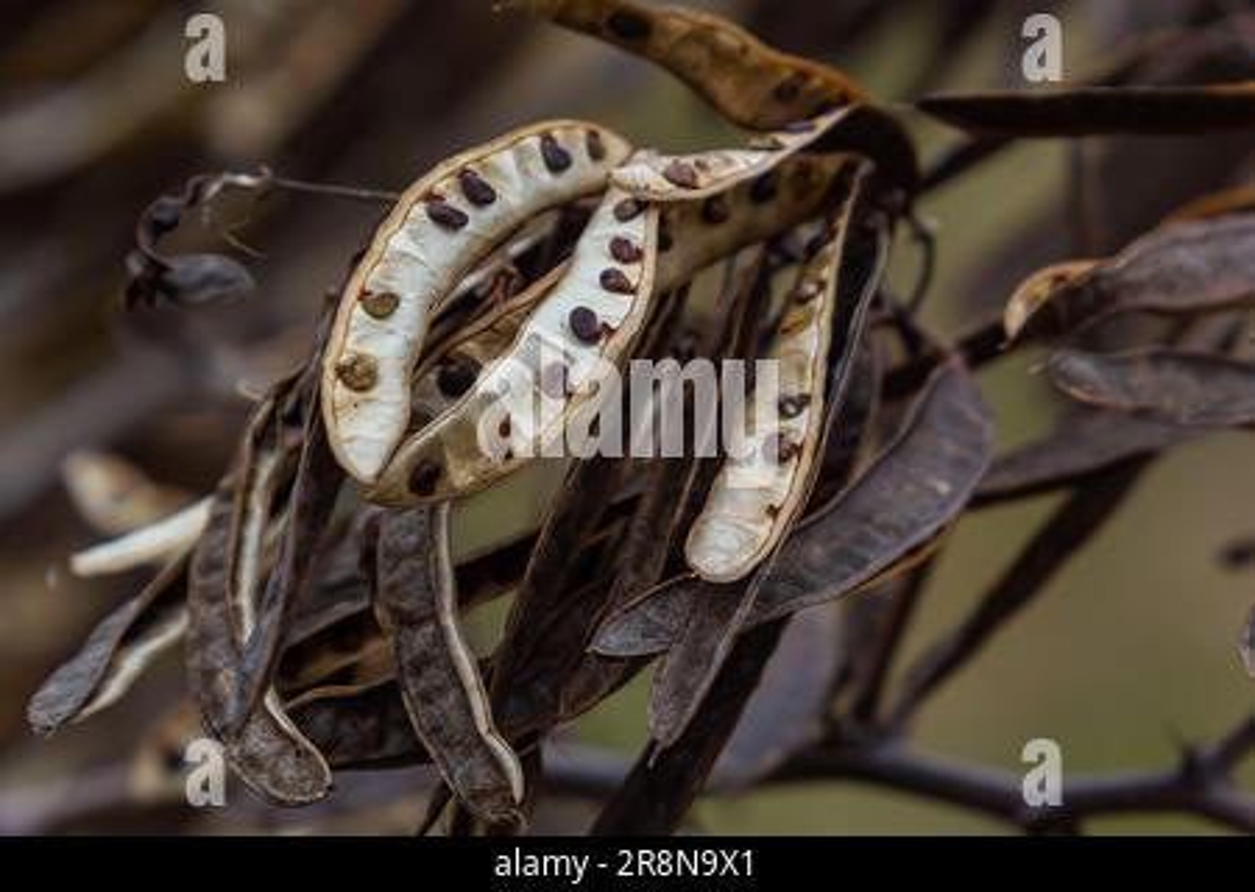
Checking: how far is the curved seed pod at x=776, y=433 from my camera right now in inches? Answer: 20.4 in
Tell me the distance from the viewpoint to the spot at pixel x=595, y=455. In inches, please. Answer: 20.8 in
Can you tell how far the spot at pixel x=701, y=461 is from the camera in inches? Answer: 20.6 in
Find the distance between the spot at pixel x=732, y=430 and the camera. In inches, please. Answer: 20.6 in
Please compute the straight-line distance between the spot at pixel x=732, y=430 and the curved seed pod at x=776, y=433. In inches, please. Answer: 0.4 in
